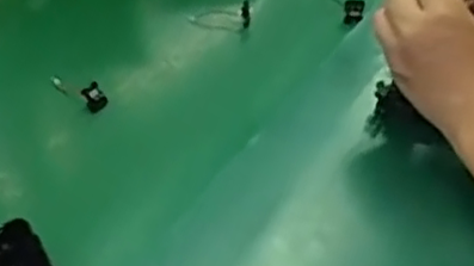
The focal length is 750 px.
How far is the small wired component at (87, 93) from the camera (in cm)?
69.3
